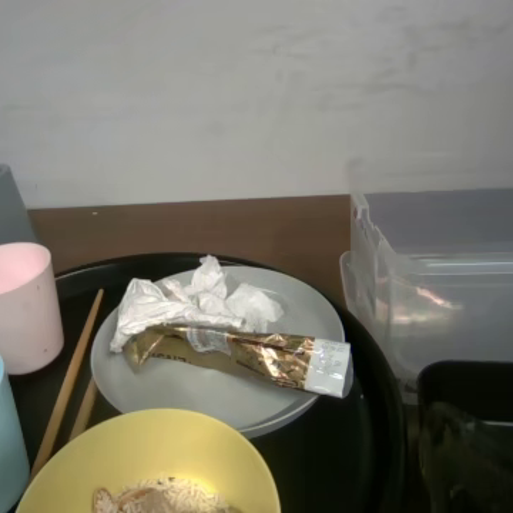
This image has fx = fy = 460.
[request] Before grasping the round black tray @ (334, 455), what lateral and vertical alignment move is needed? (in mm)
[reply] It needs 79 millimeters to the right and 148 millimeters down.
[request] Before grasping the yellow bowl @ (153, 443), what lateral and vertical alignment move is needed? (in mm)
[reply] It needs 26 millimeters to the left and 129 millimeters down.
[request] How much more forward travel do the fingers need to be level with the yellow bowl? (in mm)
[reply] 116 millimeters in the pointing direction.
[request] Say whether the chopstick @ (61, 398) is left of the gripper. Return a boolean.
[reply] True
[request] Give me the range from the camera to the chopstick @ (61, 398). (in mm)
[reply] The chopstick @ (61, 398) sits about 329 millimeters away.
[request] How far does the hand need to go straight ahead to be even with the grey-white plate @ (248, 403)? (in mm)
[reply] About 170 millimeters.
[request] Along the approach axis only, how far from the fingertips to the round black tray? (in mm)
[reply] 126 millimeters in the pointing direction.
[request] Which way to the grey-white plate from the tool tip, left or right?
[reply] The answer is right.
